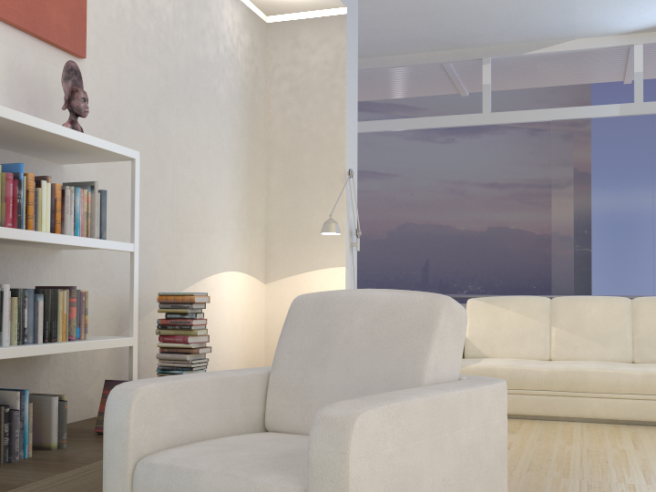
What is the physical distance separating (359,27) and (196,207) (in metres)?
3.53

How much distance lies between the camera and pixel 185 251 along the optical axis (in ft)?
17.9

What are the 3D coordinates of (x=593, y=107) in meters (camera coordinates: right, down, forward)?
(2.78, -1.45, 8.60)

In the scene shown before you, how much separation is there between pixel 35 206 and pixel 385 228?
10754 mm

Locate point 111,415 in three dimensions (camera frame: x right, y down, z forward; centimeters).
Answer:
(-64, 50, 235)

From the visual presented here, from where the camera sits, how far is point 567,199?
28.3 feet

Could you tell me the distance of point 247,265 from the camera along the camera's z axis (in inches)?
255

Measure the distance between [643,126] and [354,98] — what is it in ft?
11.1

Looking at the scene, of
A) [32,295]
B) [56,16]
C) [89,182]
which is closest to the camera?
[32,295]

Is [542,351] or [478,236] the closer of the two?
[542,351]

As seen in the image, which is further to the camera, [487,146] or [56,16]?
[487,146]

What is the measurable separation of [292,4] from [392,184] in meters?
7.50

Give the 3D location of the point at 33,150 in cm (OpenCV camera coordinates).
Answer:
(-139, -45, 379)

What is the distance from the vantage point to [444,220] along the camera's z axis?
47.1 feet

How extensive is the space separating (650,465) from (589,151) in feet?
16.8

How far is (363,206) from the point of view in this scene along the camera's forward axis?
13.8 metres

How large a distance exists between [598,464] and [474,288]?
10.5m

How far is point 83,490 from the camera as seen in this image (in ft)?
10.2

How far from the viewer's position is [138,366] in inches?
191

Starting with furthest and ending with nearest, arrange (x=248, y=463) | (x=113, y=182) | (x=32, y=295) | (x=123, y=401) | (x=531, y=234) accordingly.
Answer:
(x=531, y=234), (x=113, y=182), (x=32, y=295), (x=123, y=401), (x=248, y=463)

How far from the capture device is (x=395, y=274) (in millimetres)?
13927

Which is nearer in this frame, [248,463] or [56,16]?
[248,463]

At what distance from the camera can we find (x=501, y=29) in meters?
8.38
